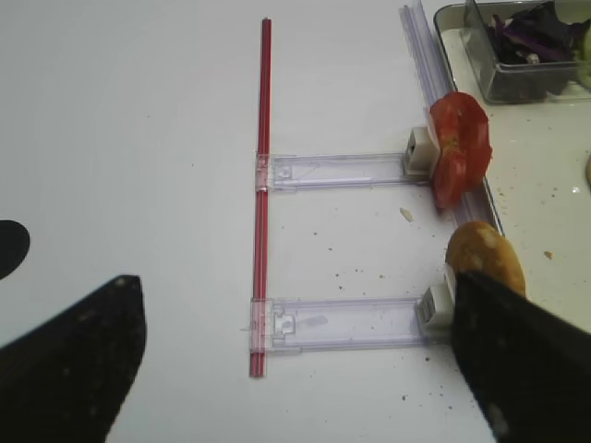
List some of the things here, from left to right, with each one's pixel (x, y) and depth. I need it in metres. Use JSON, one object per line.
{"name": "black round object", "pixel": [15, 239], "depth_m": 0.384}
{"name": "red rod", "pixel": [260, 247], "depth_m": 0.370}
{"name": "clear plastic rail", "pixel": [278, 326], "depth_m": 0.334}
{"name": "clear plastic rail", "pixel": [316, 172], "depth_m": 0.410}
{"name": "white plastic block", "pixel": [421, 156], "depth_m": 0.375}
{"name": "brown bread roll", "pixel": [476, 245], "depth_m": 0.279}
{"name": "clear plastic container", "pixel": [499, 82], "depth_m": 0.424}
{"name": "purple leafy vegetable", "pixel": [536, 34], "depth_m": 0.435}

